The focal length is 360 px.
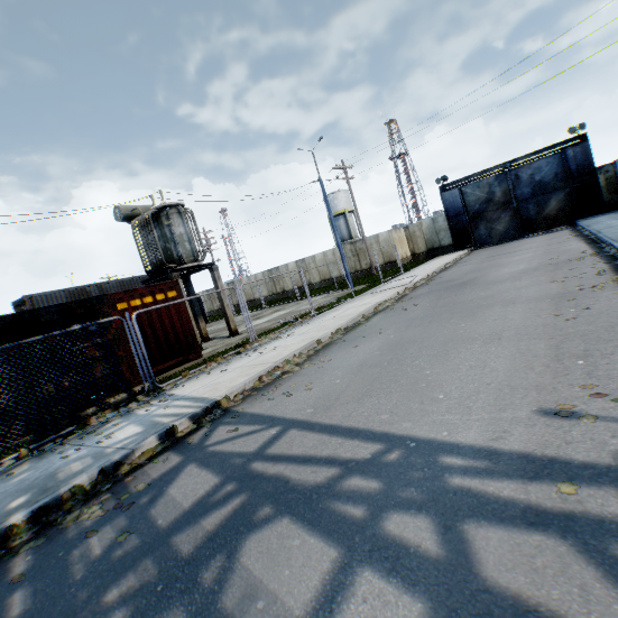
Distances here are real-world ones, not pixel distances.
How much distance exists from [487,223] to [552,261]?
19726 mm

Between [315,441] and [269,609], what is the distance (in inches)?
86.5

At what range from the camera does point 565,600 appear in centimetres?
193

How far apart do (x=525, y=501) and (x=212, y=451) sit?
408 centimetres

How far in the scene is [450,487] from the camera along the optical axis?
305cm

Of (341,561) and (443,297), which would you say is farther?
(443,297)

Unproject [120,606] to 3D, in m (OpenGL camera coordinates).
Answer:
(-1.45, -2.30, -2.98)

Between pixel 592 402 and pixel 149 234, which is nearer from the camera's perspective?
pixel 592 402

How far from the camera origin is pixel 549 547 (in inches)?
88.3

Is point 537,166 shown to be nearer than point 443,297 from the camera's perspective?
No

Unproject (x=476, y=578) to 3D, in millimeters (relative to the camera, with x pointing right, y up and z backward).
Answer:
(1021, -1634, -2219)

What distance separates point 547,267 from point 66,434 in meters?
14.2

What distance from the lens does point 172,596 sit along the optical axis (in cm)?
291

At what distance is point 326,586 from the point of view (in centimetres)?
252

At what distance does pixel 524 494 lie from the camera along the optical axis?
272 cm

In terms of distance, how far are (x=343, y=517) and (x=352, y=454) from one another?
96cm

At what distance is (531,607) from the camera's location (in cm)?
196

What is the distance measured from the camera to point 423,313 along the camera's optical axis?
34.1ft

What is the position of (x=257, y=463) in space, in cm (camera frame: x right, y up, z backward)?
(-62, -190, -455)

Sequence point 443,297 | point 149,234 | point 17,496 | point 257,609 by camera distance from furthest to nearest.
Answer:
point 149,234, point 443,297, point 17,496, point 257,609

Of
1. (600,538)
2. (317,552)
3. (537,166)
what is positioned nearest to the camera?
(600,538)

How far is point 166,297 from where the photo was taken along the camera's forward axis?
12.9m

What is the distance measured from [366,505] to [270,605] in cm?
103
